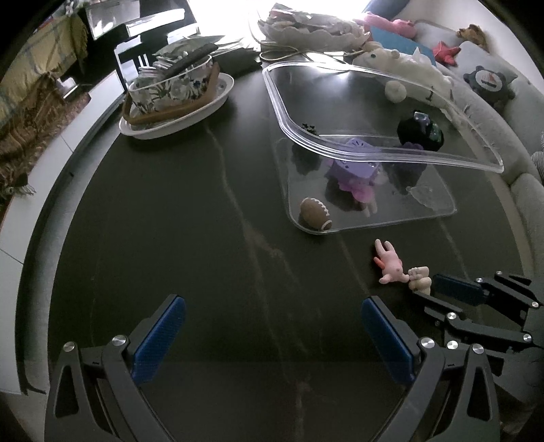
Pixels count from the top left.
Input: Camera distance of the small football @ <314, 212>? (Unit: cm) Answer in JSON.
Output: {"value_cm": 16.1}
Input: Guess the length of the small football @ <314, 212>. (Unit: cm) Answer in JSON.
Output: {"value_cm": 3.1}
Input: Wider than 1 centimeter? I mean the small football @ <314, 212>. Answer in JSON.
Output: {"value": true}
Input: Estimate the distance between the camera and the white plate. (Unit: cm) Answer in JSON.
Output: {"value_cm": 28.2}
